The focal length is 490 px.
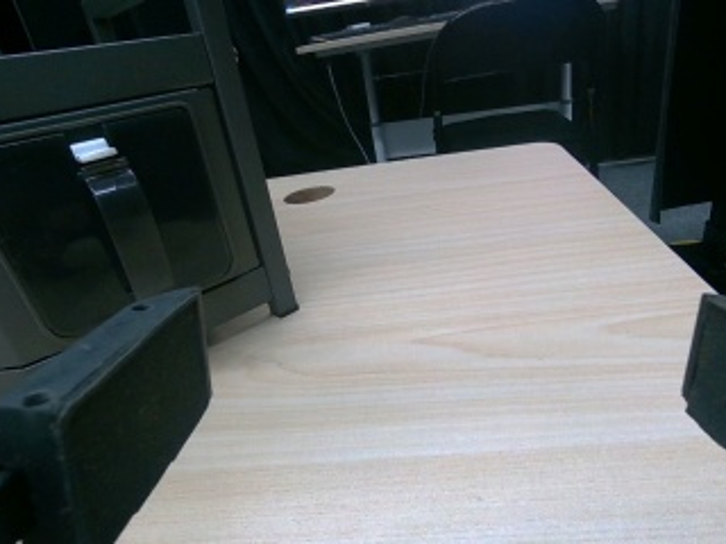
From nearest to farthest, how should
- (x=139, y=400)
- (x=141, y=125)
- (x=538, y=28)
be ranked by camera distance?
(x=139, y=400)
(x=141, y=125)
(x=538, y=28)

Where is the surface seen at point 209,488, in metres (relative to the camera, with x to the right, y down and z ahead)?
(-0.081, 0.116, 0.270)

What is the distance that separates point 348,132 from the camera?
230.2 cm

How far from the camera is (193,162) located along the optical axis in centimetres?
34.2

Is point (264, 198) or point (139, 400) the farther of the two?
point (264, 198)

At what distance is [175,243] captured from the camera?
34.6 cm

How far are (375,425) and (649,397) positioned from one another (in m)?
0.156

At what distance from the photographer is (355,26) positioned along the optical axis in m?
1.971

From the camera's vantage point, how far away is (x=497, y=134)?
152.5cm

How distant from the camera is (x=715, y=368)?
7.9 centimetres

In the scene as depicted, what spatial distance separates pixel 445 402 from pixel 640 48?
231.6 centimetres

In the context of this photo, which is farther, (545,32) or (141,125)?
(545,32)

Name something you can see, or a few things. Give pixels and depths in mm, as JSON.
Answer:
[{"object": "tray stand", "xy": [55, 193], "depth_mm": 295}]

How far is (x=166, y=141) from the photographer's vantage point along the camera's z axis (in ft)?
1.074

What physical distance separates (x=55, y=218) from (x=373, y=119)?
185.6 centimetres

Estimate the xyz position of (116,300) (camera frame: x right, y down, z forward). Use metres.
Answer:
(-0.158, 0.018, 0.329)

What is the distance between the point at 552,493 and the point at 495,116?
5.654 ft

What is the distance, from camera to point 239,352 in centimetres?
38.7
